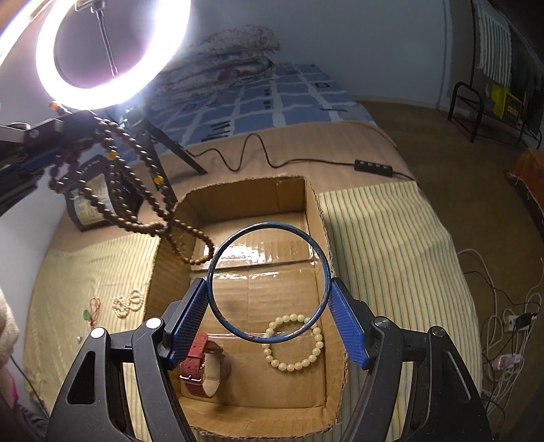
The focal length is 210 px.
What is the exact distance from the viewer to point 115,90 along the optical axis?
18.7 cm

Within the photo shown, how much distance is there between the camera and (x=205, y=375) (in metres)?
0.16

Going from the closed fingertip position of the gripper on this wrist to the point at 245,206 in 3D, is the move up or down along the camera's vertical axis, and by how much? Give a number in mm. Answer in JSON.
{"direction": "up", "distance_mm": 63}

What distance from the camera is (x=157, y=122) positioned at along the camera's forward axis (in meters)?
0.76

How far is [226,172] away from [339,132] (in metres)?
0.26

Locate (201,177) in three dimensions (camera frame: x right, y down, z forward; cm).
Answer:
(-13.1, -9.7, 39.5)

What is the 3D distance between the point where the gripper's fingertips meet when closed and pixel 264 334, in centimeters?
9.9

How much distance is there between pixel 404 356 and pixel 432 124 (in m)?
1.62

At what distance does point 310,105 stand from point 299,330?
631mm

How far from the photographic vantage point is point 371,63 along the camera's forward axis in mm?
1021

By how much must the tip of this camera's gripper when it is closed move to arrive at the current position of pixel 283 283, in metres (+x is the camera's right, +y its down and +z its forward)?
(0.016, 0.026, 0.097)

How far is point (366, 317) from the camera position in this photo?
7.4 centimetres

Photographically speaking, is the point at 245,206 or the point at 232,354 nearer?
the point at 232,354

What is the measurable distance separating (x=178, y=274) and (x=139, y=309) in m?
0.09

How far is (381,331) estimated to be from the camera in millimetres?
63

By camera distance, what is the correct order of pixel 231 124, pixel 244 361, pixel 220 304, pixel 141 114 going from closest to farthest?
1. pixel 244 361
2. pixel 220 304
3. pixel 141 114
4. pixel 231 124

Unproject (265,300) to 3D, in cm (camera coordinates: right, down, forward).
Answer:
(-0.2, 8.0, 21.8)

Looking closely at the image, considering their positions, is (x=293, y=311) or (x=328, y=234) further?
(x=328, y=234)

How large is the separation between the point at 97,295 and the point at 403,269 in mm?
461

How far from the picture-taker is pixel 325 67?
43.51 inches

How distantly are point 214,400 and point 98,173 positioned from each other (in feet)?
1.39

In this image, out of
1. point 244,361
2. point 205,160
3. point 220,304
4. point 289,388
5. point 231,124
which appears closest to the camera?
point 289,388

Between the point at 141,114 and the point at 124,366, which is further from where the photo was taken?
the point at 141,114

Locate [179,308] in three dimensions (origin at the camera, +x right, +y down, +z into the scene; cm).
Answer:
(-3.9, 3.6, 8.1)

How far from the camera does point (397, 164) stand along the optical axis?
32.5 centimetres

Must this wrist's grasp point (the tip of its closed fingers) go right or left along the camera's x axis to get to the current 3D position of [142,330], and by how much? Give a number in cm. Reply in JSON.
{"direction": "left", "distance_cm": 4.9}

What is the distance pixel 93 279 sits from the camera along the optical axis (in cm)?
27.8
